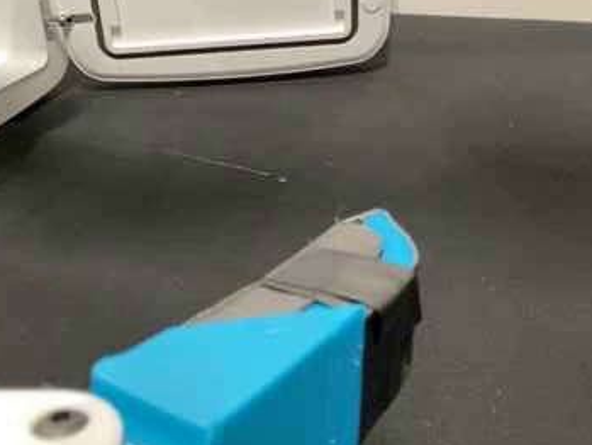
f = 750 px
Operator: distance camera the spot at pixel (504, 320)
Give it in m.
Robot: 0.359 m
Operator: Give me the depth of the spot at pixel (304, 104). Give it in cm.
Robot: 57.4 cm
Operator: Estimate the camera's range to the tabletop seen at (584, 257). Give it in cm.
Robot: 39.8 cm
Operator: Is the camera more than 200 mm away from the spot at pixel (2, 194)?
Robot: Yes
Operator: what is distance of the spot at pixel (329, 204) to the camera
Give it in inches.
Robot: 17.7 in
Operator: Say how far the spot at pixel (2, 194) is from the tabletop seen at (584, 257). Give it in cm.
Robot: 34.1 cm
